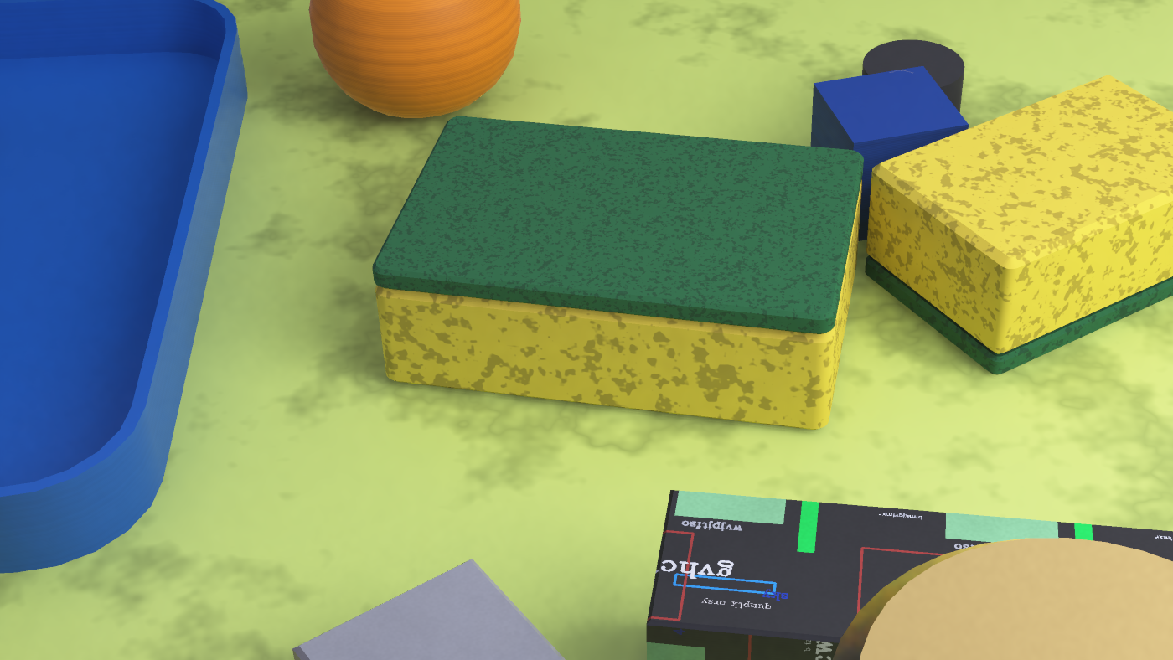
- What distance is the point at [519, 239] from the camera at?
- 0.467 m
- How far from the camera would you say the sponge at [1030, 224] is?
- 0.466 m
- What's the z-distance of the point at [585, 527] from the camera?
- 0.438 m
- depth from camera for the point at [662, 188]
- 0.483 m
- How far from the point at [585, 527] is the sponge at [1030, 224]?
- 0.136 m
- Is the point at [1120, 429] less than 0.29 m out from the lens?
- No
